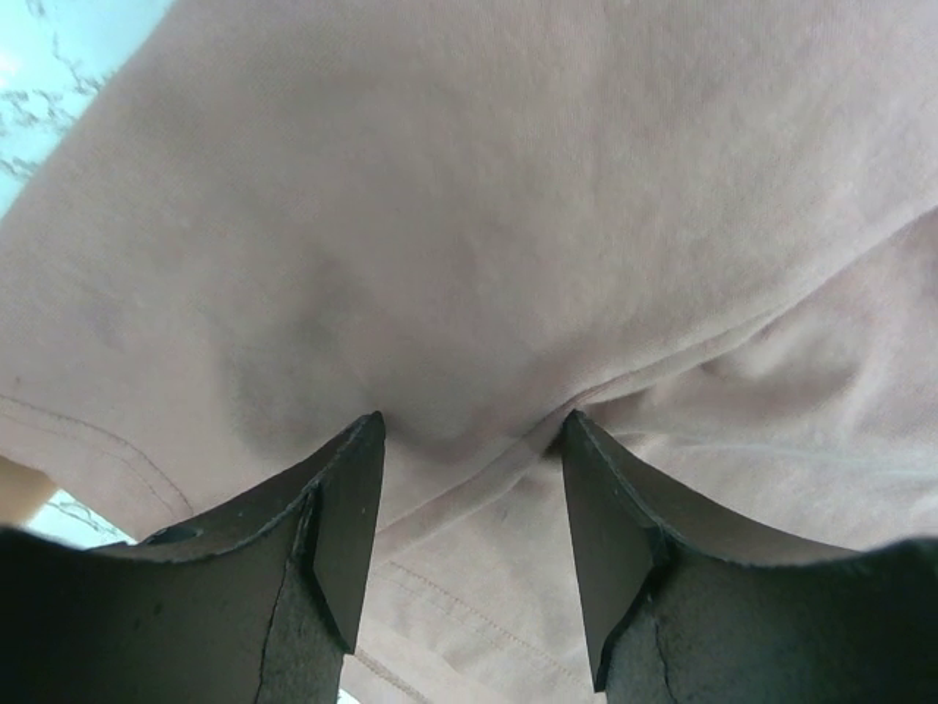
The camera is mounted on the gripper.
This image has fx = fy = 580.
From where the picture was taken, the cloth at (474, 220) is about 4.8 in away.
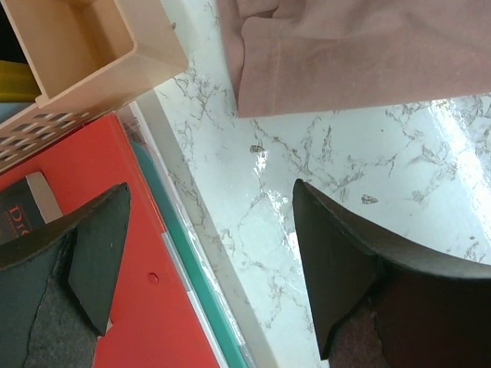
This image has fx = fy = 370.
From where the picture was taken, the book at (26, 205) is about 10.4 in away.
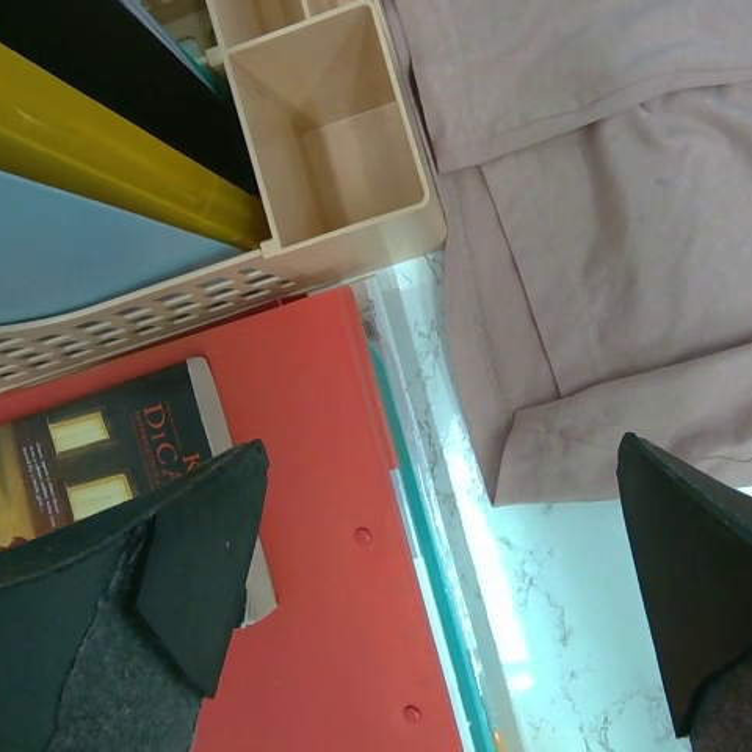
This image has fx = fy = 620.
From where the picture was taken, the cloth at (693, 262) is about 12.0 in away.
